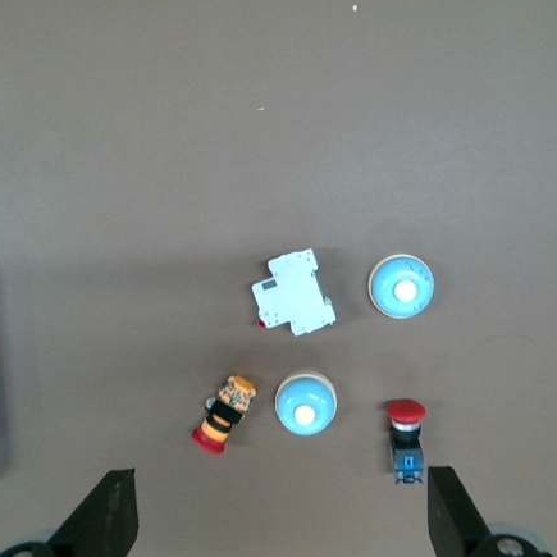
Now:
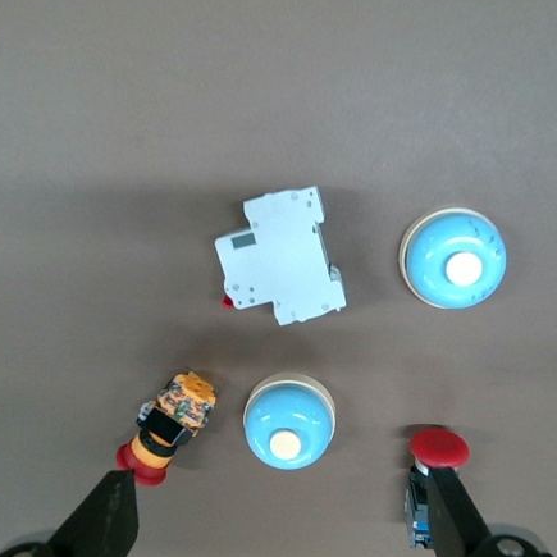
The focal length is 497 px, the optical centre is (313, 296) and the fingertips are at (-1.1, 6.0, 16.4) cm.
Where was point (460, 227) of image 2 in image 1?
[401, 265]
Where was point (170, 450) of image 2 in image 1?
[228, 428]
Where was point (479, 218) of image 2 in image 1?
[413, 259]
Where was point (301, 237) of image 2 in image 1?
[305, 279]
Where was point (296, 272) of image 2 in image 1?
[303, 301]
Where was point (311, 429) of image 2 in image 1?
[321, 406]
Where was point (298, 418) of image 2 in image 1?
[311, 398]
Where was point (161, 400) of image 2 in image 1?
[221, 393]
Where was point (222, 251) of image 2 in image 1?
[256, 292]
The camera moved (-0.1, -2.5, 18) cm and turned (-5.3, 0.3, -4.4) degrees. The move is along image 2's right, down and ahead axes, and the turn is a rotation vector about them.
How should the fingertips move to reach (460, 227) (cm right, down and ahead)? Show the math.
Match in image 1: (401, 265)
Lens distortion: small
Corrected for the turn = (401, 265) rotated by (5.3, -0.3, 4.4) degrees = (403, 225)
Disparity in x = 403 − 460 = -57 px
Pixels from centre = 403 − 313 = 90 px
Depth = (focal length × move right − pixels from centre × move ahead) ÷ disparity = (497 × (-0.1) − 90 × 18) ÷ (-57) = (-49.7 − 1620) ÷ (-57) = -1669.7 ÷ (-57) = 29.3 cm
Right of the camera = (x − centre x) × depth ÷ focal length = (460 − 313) × 29.3 ÷ 497 = 8.7 cm
Down from the camera = (y − centre y) × depth ÷ focal length = (227 − 296) × 29.3 ÷ 497 = -4.1 cm
Offset = (right, down, depth) − fingertips = (8.7, -4.1, 29.3) − (-1.1, 6.0, 16.4) = (9.8, -10.1, 12.9) cm
Between the fingers? no
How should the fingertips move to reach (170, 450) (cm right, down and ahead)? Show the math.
Match in image 1: (228, 428)
Lens distortion: small
Corrected for the turn = (228, 428) rotated by (5.3, -0.3, 4.4) degrees = (219, 373)
Disparity in y = 373 − 450 = -77 px
Pixels from centre = 373 − 296 = 77 px
Depth = (focal length × move down − pixels from centre × move ahead) ÷ disparity = (497 × (-2.5) − 77 × 18) ÷ (-77) = (-1242.5 − 1386) ÷ (-77) = -2628.5 ÷ (-77) = 34.1 cm
Right of the camera = (x − centre x) × depth ÷ focal length = (170 − 313) × 34.1 ÷ 497 = -9.8 cm
Down from the camera = (y − centre y) × depth ÷ focal length = (450 − 296) × 34.1 ÷ 497 = 10.6 cm
Offset = (right, down, depth) − fingertips = (-9.8, 10.6, 34.1) − (-1.1, 6.0, 16.4) = (-8.7, 4.6, 17.7) cm
Between the fingers? no
